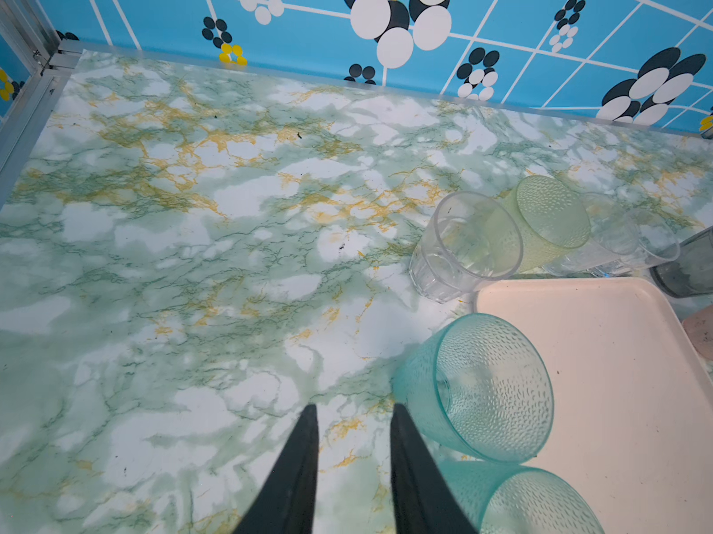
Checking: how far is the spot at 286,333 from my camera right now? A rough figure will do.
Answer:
About 11 inches.
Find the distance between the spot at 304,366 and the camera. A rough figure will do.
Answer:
About 11 inches.
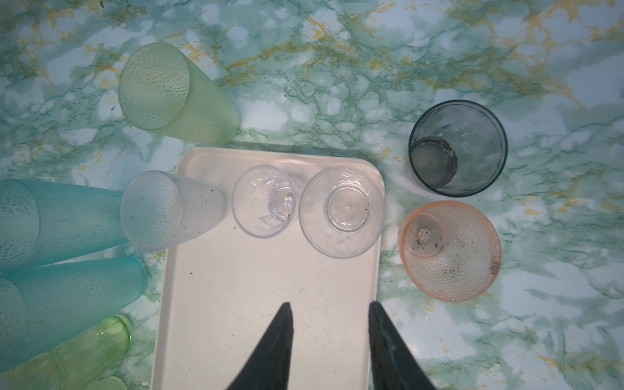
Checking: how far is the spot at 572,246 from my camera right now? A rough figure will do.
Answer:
About 9 inches.
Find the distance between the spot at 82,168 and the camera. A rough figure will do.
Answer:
About 13 inches.
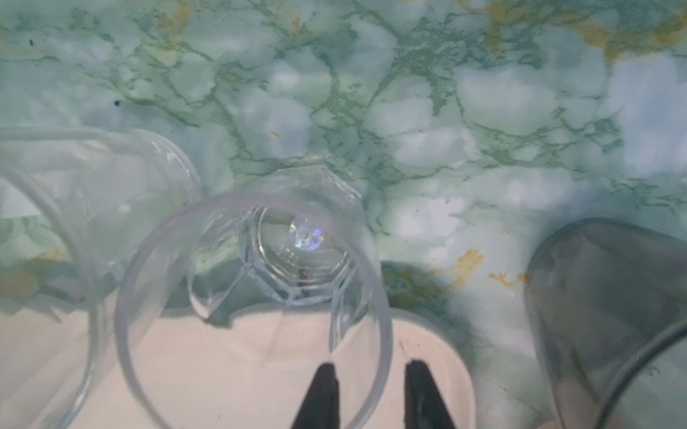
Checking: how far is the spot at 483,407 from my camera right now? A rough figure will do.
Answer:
About 8 inches.
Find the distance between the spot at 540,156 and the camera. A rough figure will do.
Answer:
About 6 inches.
